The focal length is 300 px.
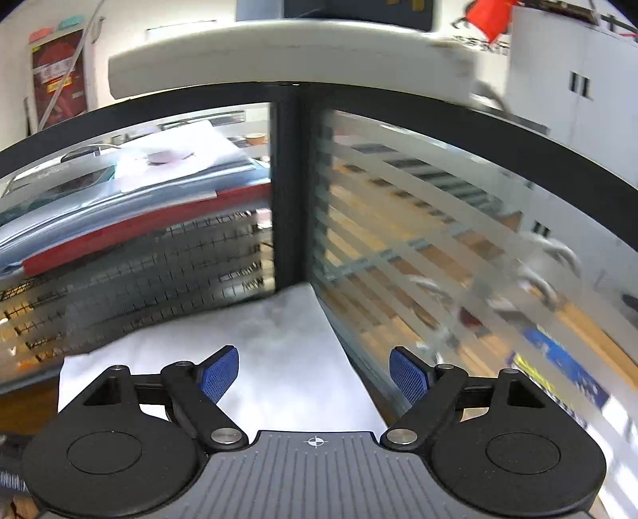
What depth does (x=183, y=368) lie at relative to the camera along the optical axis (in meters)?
0.089

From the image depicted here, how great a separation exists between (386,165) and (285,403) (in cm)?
20.3

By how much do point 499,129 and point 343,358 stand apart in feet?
0.737

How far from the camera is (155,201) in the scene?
0.224 m

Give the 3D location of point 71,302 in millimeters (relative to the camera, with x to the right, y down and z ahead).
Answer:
(-253, 24, 224)

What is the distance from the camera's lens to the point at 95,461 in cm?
3.7

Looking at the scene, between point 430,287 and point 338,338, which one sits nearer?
point 430,287

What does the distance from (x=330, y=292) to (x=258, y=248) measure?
0.296 ft

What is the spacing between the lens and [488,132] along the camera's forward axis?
111mm

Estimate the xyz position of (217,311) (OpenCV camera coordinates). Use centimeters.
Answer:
(-10.8, 3.5, 29.9)

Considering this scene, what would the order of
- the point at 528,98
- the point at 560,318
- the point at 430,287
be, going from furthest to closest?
the point at 528,98
the point at 430,287
the point at 560,318

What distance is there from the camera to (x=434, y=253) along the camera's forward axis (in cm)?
17.8

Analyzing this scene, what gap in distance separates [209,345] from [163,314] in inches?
2.56

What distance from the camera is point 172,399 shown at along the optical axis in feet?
0.225

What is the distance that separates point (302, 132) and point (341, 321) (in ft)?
0.586

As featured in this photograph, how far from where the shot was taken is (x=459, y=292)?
0.552ft

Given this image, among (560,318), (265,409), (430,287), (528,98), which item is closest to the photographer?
(560,318)

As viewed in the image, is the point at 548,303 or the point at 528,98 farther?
the point at 528,98

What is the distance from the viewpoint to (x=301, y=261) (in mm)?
305

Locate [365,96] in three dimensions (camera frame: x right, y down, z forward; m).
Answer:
(0.028, -0.117, 0.165)

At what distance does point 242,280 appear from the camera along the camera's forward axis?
31.6 cm

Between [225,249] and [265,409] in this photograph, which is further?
[225,249]

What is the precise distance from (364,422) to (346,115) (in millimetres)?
242
